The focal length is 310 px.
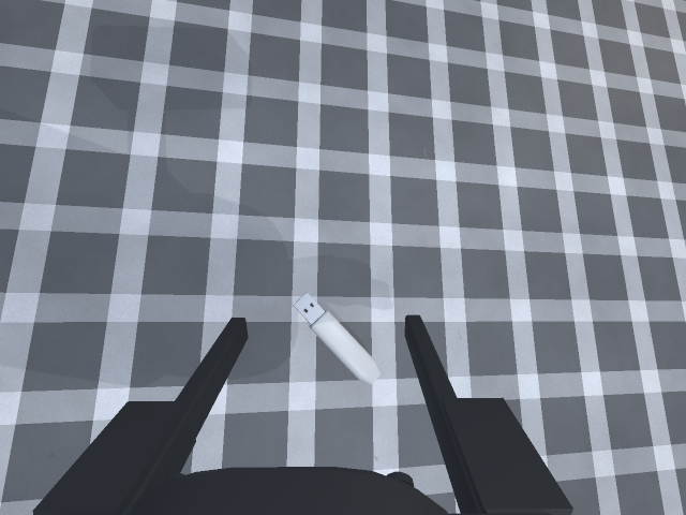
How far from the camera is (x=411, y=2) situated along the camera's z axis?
0.624 feet

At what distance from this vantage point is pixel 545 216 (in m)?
0.179

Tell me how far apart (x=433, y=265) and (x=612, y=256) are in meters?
0.113

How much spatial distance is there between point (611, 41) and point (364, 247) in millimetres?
234

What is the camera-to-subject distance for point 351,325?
0.148 meters

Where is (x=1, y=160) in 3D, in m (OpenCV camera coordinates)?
(-0.147, -0.042, 0.134)

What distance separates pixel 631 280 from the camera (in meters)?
0.181

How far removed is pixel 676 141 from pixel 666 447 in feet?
0.627

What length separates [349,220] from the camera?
157 millimetres

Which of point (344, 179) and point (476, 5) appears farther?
point (476, 5)

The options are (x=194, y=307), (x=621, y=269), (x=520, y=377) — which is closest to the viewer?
(x=194, y=307)

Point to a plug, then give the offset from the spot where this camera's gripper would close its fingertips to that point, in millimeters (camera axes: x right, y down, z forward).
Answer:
(339, 340), offset (6, 6, 0)

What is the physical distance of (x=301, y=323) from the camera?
144 millimetres

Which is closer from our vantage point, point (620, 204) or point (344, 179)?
point (344, 179)

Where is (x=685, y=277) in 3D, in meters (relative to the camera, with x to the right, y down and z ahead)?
(0.207, 0.012, 0.188)

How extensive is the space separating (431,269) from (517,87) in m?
0.132

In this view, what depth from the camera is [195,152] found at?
0.491 feet

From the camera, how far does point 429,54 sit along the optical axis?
185mm
